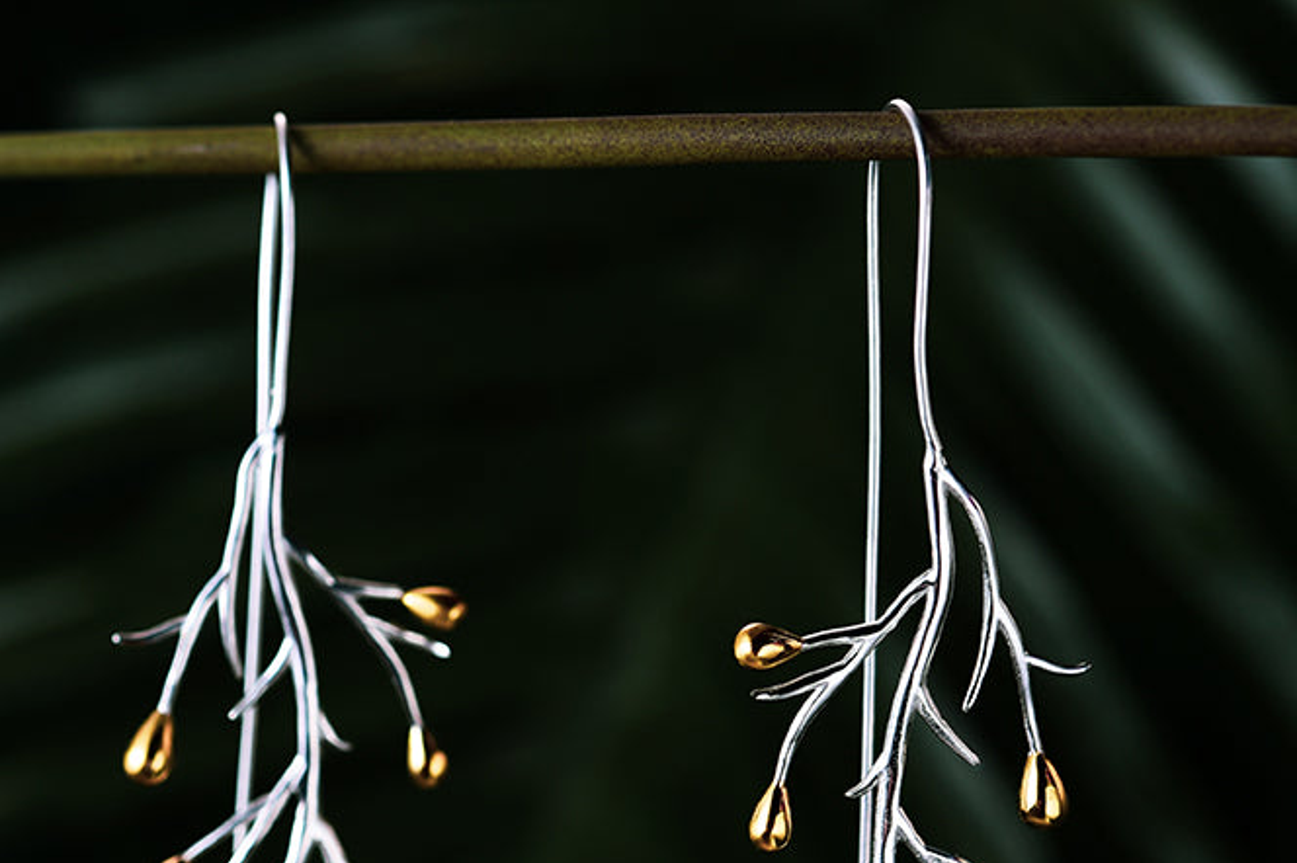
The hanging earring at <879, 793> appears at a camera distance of 5.4 inches.
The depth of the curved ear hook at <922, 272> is 5.3 inches.
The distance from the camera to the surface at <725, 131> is 4.9 inches.
